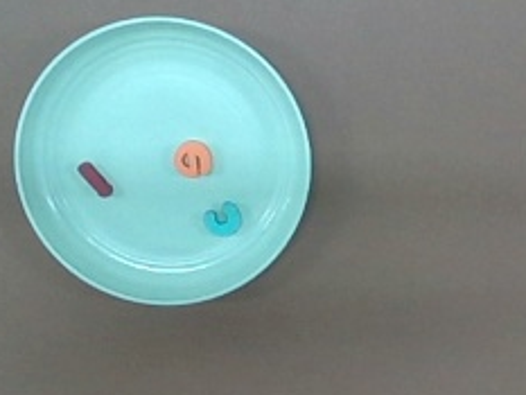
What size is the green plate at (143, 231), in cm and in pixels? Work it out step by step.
Actual span ~ 19.8 cm
Opposite edges: (14, 161), (310, 161)
Span in pixels = 310 - 14 = 296 px
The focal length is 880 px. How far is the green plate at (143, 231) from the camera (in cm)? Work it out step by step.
Distance = focal length * actual span / span in pixels = 880 * 19.8 / 296 = 58.9 cm
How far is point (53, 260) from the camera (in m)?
0.625
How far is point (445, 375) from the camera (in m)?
0.668
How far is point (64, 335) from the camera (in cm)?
63.9
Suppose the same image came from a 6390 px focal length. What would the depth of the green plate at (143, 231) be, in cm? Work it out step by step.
Distance = focal length * actual span / span in pixels = 6390 * 19.8 / 296 = 427.4 cm
